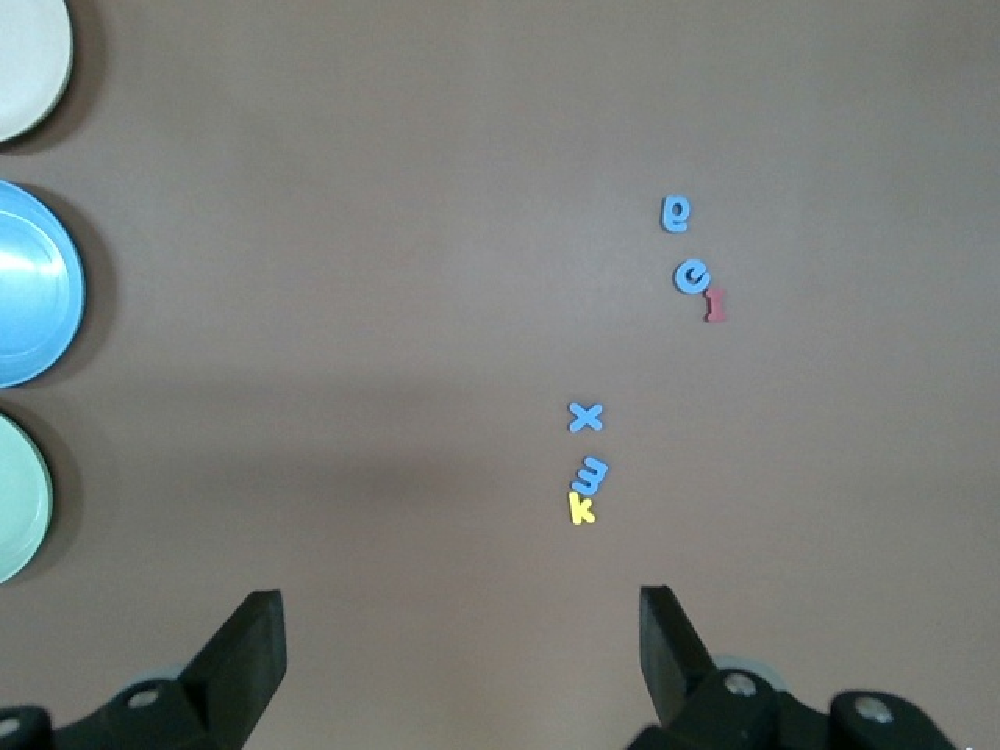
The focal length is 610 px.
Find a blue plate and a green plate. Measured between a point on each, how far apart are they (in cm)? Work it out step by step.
Blue plate: pixel (39, 261), depth ≈ 57.5 cm
Green plate: pixel (25, 483), depth ≈ 59.5 cm
Gap across the image ≈ 21.9 cm
Depth gap = 59.5 - 57.5 = 2.0 cm
Distance = √(gap across the image² + depth gap²) = √(21.9² + 2.0²) = 22.0 cm
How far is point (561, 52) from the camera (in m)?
0.557
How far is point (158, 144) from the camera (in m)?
0.569
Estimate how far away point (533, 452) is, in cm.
59.9
